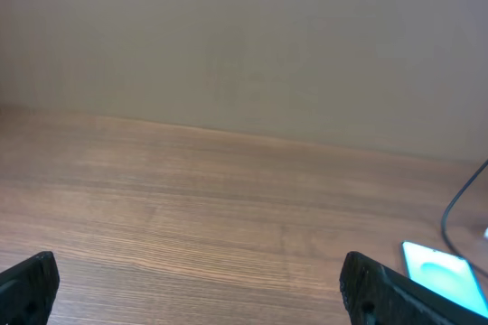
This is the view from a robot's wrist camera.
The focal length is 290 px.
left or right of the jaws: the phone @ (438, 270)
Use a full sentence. The phone @ (438, 270) lies to the gripper's right.
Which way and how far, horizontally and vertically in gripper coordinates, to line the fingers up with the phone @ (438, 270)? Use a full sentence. The in-plane displacement from the gripper axis to the phone @ (438, 270) amounts to 26.9 centimeters to the right and 18.2 centimeters down.
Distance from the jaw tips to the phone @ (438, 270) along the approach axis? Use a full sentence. The axial distance from the jaws to the phone @ (438, 270) is 17.3 centimeters.
